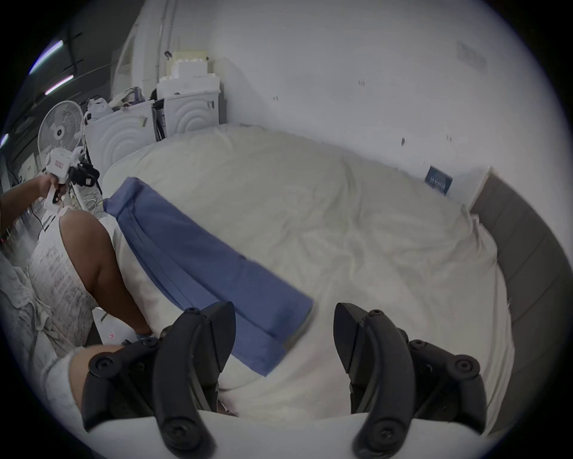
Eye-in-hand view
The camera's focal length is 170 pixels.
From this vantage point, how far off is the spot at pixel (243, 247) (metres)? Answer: Around 0.306m.
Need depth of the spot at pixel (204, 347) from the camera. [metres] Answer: Roughly 0.061m from the viewpoint.
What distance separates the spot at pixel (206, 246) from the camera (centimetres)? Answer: Depth: 28.4cm.
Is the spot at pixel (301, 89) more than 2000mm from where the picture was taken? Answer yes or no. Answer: no
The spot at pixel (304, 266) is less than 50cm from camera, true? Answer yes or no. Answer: yes
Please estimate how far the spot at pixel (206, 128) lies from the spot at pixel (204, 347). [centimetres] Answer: approx 144.6cm
